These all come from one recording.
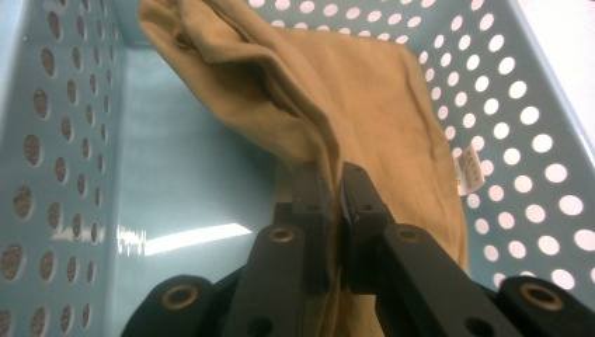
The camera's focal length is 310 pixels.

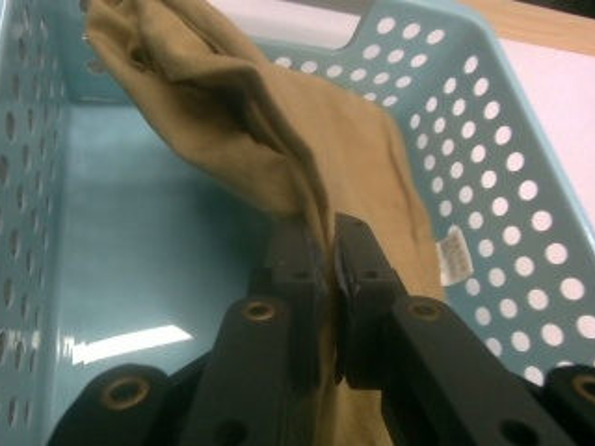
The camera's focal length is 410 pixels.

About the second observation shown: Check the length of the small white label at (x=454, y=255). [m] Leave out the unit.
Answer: 0.029
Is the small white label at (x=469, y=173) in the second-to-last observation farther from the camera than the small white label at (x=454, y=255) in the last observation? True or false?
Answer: false
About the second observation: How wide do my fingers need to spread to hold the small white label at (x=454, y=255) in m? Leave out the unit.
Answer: 0.016
